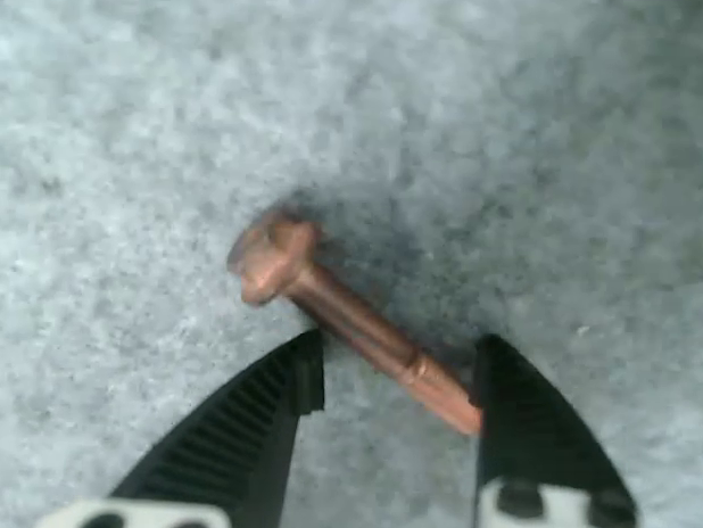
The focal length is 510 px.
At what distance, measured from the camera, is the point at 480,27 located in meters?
0.089

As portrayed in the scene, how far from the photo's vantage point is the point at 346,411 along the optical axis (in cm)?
13.2

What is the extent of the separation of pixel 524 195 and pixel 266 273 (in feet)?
0.175

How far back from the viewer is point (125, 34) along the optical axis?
91 mm

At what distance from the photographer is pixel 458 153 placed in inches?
3.90

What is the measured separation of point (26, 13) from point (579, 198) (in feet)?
0.354

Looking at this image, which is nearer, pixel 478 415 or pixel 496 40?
pixel 496 40

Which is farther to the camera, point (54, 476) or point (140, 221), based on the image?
point (54, 476)

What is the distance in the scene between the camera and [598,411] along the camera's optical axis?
0.128 m

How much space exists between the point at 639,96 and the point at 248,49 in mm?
71

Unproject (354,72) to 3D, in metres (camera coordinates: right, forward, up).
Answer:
(0.001, 0.093, 0.035)

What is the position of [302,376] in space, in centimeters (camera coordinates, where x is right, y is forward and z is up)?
(-1.0, 10.6, -2.3)

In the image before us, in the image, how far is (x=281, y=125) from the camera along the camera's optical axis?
9.8 cm

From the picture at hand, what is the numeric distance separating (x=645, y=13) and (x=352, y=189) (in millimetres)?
59

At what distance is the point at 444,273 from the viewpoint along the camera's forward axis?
0.365 feet

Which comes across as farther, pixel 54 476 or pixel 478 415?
pixel 54 476

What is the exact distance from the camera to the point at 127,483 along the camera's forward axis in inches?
3.22

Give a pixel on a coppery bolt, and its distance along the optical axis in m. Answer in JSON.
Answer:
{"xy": [333, 307], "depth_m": 0.102}
